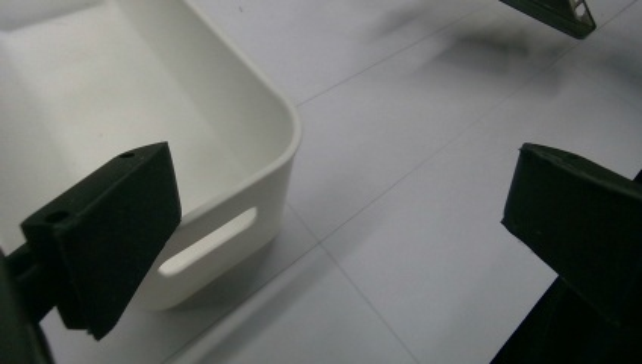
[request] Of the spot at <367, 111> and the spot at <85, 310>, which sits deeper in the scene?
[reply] The spot at <367, 111>.
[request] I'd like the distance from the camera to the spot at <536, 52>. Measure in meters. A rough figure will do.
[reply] 0.32 m.
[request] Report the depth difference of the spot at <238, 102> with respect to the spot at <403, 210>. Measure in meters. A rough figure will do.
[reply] -0.06 m.
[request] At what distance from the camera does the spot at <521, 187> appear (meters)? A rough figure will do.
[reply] 0.08 m.
